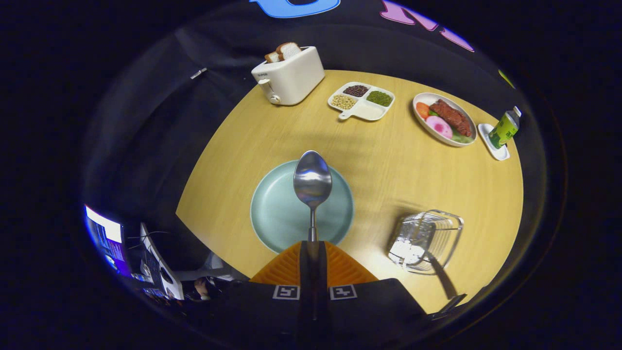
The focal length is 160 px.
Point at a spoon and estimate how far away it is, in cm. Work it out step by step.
Pixel: (312, 173)
Opposite edges: (296, 195), (329, 195)
Size in pixels = 329 - 296 = 33 px
Actual size ~ 3.4 cm
Distance from the camera = focal length * actual size / size in pixels = 160 * 3.4 / 33 = 16.5 cm
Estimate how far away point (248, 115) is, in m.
0.473
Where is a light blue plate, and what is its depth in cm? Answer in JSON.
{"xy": [279, 213], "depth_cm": 31.0}
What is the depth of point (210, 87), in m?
0.570
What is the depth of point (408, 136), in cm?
31.0
